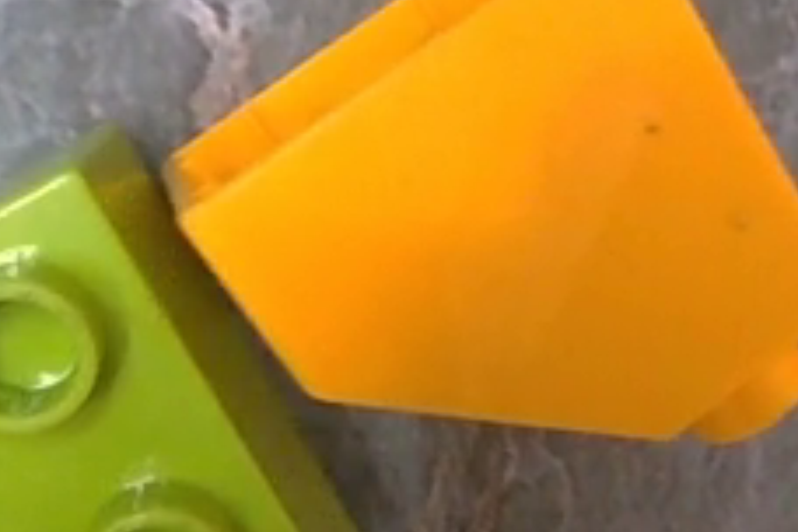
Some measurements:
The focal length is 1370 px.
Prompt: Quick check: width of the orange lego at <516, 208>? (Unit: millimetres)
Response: About 31 millimetres, judging by the image.

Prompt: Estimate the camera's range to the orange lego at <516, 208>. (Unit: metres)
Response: The orange lego at <516, 208> sits about 0.079 metres away.

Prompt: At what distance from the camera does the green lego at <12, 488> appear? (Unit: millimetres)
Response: About 83 millimetres.

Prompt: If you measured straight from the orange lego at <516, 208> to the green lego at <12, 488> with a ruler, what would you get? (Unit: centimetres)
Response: About 3.5 centimetres.

